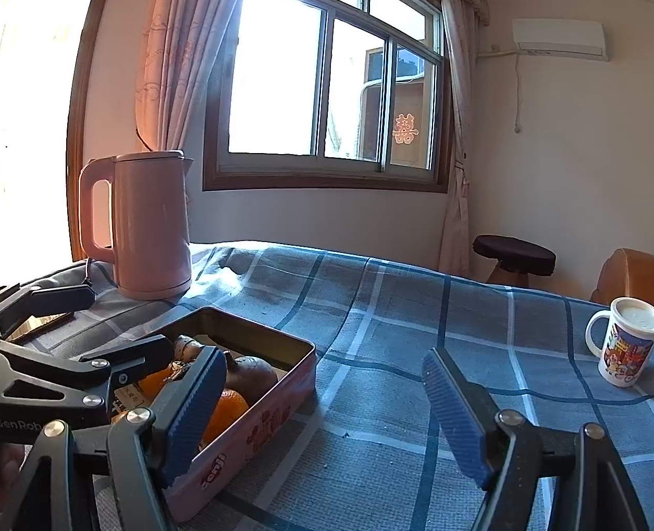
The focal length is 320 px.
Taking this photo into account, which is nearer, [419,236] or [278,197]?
[278,197]

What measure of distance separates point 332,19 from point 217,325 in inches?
68.03

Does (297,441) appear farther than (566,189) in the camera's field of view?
No

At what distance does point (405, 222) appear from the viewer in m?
2.110

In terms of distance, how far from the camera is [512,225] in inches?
87.59

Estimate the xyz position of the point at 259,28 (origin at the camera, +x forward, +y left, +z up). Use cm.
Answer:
(116.8, 30.9, 110.7)

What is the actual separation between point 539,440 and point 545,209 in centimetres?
255.0

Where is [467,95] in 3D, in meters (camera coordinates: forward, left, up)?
(1.997, -1.062, 1.278)

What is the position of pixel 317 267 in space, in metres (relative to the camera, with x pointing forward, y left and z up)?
(0.518, 0.016, -0.003)

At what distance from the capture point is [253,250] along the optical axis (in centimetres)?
55.5

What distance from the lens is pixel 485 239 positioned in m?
2.006

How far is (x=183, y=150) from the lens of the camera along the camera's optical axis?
1.054 metres

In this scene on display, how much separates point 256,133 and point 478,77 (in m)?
2.048

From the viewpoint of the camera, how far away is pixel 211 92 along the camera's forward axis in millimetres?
1077

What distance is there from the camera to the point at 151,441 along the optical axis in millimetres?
67

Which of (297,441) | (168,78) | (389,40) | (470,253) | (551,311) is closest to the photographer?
(297,441)

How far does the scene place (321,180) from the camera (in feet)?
5.084

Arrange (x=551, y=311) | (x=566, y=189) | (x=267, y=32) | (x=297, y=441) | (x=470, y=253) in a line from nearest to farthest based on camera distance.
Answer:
(x=297, y=441)
(x=551, y=311)
(x=267, y=32)
(x=566, y=189)
(x=470, y=253)

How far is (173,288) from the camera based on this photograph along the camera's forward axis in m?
0.470

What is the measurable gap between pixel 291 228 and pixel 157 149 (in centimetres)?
73.7

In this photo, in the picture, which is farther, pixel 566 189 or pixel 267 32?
pixel 566 189

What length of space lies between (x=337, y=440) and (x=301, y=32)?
5.650ft

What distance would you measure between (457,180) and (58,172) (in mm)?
2475
